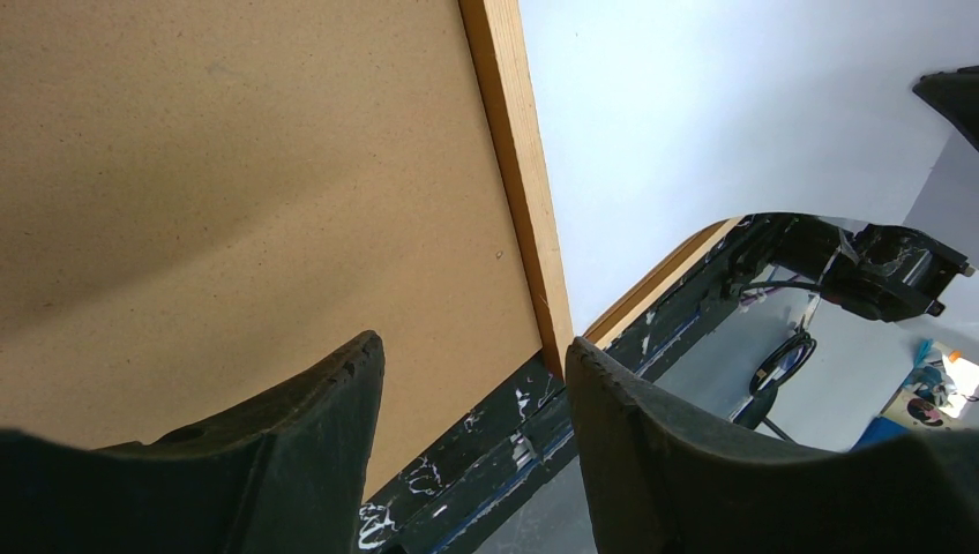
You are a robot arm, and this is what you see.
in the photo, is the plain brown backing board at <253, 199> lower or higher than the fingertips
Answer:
higher
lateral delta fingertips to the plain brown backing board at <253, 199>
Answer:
left by 0.076 m
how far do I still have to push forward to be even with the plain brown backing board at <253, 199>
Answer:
0.050 m
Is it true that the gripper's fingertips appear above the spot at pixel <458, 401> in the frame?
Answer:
yes
